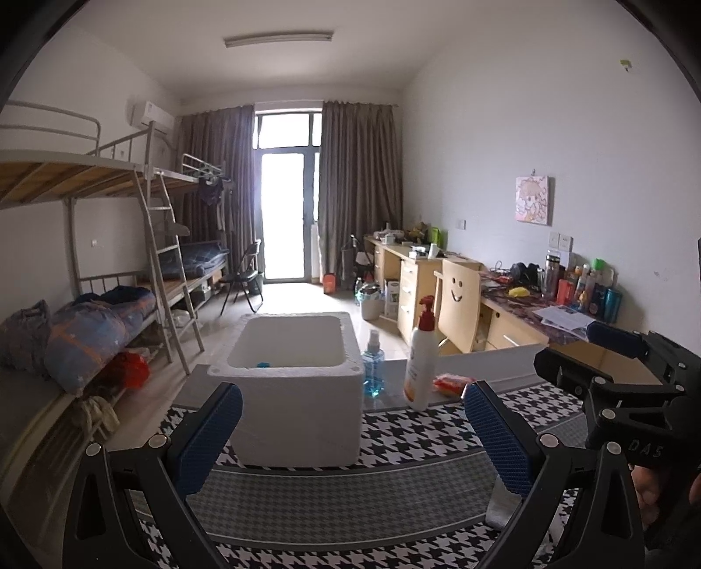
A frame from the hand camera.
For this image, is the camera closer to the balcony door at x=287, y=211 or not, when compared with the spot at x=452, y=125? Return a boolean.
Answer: false
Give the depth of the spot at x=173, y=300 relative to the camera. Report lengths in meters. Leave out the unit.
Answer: 1.79
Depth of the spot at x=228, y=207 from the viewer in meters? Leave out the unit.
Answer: 3.16
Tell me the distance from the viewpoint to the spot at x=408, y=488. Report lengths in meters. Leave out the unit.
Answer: 0.28
